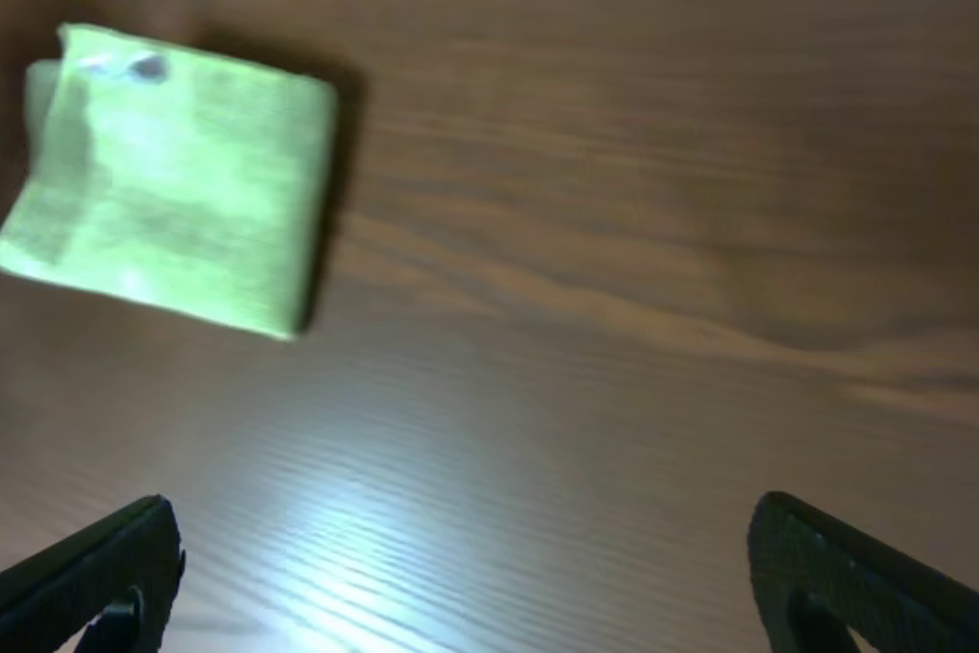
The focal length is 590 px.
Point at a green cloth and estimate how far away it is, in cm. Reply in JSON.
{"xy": [164, 216], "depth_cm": 27.7}
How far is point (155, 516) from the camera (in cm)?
8.9
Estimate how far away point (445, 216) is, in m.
0.28
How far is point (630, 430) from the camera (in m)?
0.25
